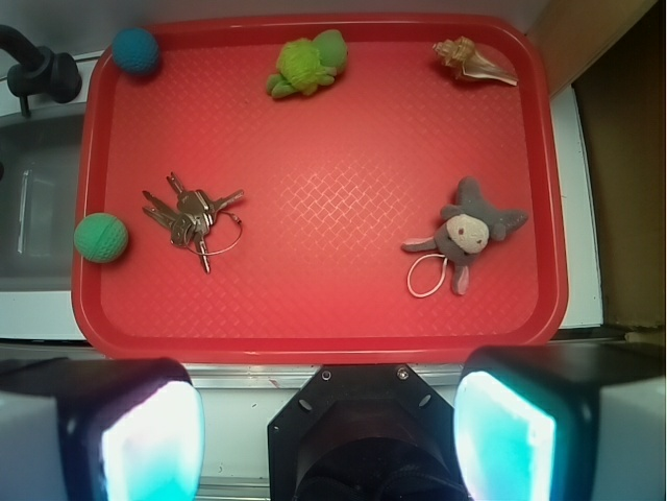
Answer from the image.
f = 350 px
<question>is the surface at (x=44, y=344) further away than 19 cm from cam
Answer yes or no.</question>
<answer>Yes.</answer>
